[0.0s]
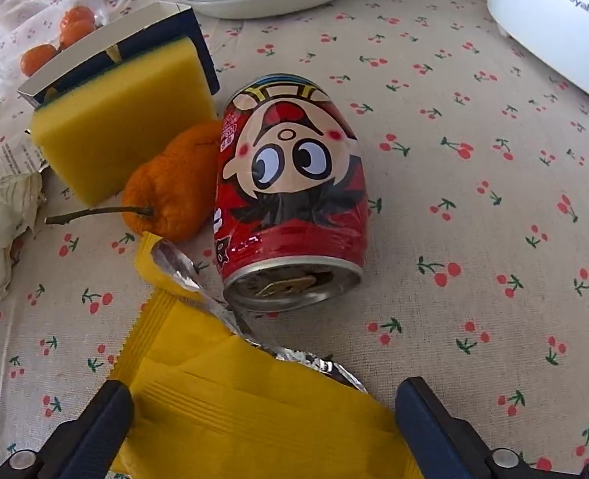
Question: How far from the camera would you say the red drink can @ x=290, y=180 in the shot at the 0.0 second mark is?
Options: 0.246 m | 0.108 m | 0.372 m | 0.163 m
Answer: 0.108 m

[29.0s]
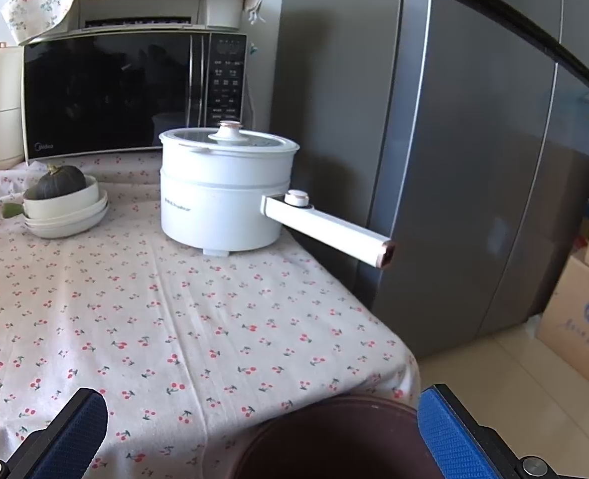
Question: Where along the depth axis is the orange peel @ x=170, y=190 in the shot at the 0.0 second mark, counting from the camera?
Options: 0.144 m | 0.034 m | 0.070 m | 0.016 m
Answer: 0.144 m

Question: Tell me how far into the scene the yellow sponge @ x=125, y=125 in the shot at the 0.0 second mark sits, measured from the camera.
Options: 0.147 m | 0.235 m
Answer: 0.147 m

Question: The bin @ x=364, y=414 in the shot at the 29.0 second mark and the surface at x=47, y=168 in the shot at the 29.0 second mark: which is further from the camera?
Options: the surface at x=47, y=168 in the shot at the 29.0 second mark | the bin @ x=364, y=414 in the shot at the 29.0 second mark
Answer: the surface at x=47, y=168 in the shot at the 29.0 second mark

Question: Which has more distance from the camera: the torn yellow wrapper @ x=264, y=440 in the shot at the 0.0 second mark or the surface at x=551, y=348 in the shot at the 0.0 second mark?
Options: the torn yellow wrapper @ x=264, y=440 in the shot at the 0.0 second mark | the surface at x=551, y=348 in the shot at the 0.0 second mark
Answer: the surface at x=551, y=348 in the shot at the 0.0 second mark

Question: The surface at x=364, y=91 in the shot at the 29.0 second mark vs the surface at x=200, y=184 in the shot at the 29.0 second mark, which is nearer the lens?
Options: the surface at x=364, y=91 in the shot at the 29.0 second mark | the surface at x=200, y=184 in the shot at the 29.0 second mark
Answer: the surface at x=200, y=184 in the shot at the 29.0 second mark

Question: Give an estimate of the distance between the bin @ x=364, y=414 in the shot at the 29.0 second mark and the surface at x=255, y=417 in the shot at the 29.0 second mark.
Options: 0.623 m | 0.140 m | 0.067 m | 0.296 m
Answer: 0.140 m

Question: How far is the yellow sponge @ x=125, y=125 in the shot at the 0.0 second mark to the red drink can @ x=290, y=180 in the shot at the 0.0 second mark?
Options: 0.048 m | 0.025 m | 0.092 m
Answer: 0.092 m

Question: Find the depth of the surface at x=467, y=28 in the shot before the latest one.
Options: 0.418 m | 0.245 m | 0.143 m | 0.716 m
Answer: 0.245 m

